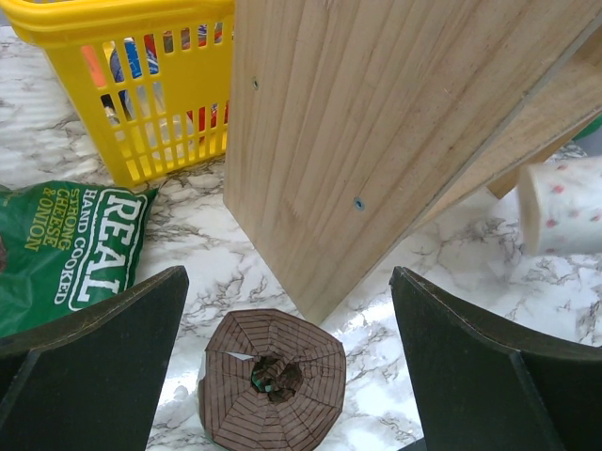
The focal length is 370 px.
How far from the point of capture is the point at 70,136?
0.47 m

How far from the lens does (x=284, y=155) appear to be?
0.30 m

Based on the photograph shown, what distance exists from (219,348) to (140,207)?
0.661ft

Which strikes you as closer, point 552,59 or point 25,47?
point 552,59

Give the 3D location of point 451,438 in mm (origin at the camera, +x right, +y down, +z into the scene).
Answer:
(37, 52, 91)

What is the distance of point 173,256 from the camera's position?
1.374 ft

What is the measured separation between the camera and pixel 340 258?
0.30 m

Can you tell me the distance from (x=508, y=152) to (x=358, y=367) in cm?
26.1

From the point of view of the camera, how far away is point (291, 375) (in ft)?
0.92

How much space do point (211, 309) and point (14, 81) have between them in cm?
41.8

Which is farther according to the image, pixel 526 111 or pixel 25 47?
pixel 25 47

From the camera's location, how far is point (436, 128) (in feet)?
0.57

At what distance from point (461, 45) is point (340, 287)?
212 mm

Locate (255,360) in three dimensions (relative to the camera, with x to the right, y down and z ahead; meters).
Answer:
(-0.036, 0.099, 0.278)

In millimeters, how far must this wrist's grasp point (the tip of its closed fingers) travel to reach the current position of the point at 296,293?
261

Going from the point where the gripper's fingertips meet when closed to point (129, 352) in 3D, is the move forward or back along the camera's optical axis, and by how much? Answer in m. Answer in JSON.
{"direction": "back", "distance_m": 0.046}

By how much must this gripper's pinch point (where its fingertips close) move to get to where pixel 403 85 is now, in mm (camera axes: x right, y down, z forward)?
(55, -89, 29)

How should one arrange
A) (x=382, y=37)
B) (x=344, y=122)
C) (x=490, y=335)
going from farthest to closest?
(x=344, y=122) > (x=382, y=37) > (x=490, y=335)

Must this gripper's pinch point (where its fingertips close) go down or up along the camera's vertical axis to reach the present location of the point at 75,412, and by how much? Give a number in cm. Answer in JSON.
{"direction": "down", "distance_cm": 2.1}

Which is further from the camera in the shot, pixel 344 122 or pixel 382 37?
pixel 344 122

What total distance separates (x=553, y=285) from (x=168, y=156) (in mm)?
552

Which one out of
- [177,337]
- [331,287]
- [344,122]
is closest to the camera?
[344,122]

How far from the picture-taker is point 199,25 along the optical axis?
0.30m

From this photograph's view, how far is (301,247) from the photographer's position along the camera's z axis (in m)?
0.34

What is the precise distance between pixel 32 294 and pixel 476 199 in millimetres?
585

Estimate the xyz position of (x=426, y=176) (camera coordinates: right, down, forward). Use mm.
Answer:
(64, -28, 191)

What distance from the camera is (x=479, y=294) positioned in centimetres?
48.6
